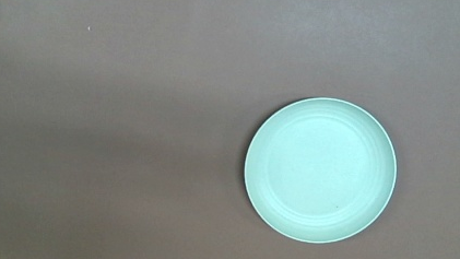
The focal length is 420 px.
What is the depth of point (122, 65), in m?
0.64
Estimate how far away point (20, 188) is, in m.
0.68
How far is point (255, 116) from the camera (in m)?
0.64
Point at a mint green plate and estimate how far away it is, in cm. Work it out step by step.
Pixel: (320, 166)
Edge pixels: (245, 169), (396, 169)
Apparent size = 396 - 245 = 151 px
Actual size ≈ 22.1 cm
Depth = focal length × actual size / apparent size = 420 × 22.1 / 151 = 61.5 cm
